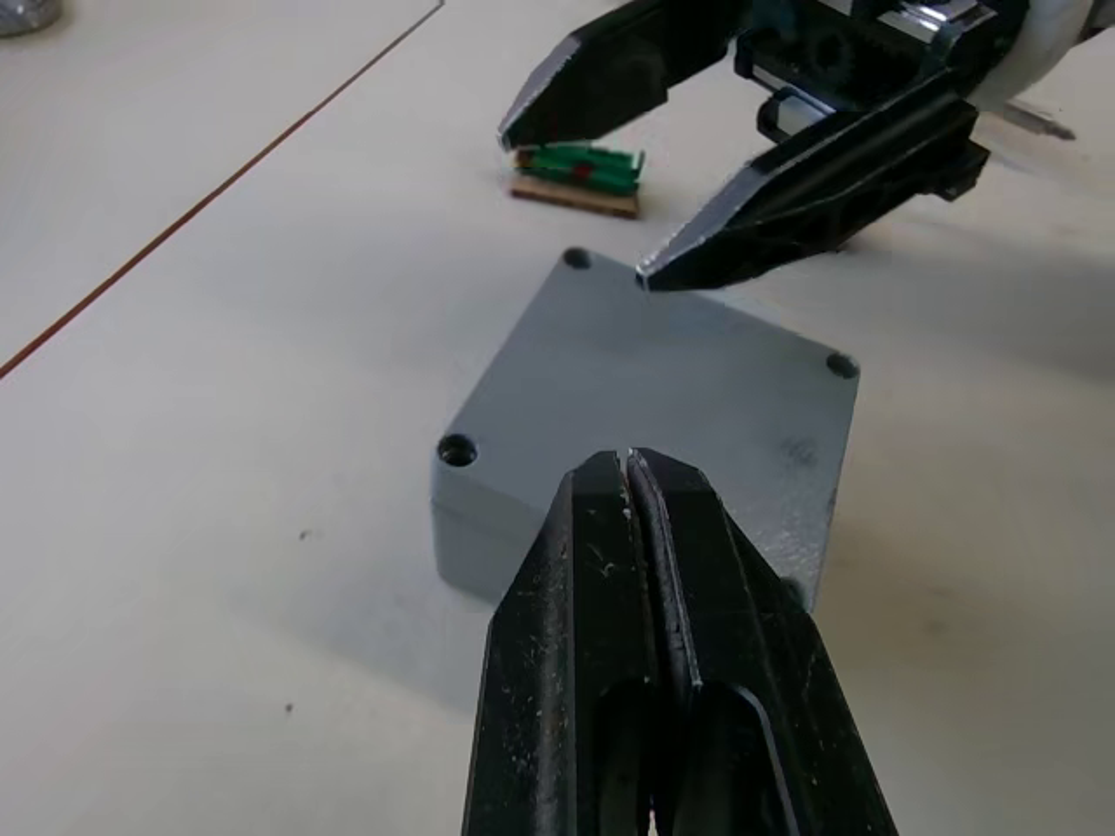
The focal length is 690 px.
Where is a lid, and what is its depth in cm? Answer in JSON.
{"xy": [671, 373], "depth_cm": 14.8}
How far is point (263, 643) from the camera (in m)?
0.154
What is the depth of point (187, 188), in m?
0.234
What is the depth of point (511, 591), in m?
0.068
